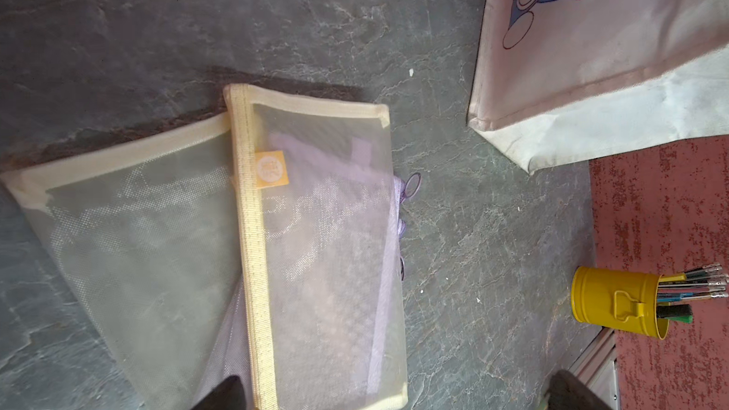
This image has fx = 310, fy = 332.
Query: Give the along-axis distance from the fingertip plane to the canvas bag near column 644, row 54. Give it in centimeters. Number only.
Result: 21.1
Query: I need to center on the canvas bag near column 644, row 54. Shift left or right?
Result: right
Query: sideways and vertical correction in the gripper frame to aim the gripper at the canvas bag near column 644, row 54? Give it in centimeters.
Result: right 19.6, up 8.0
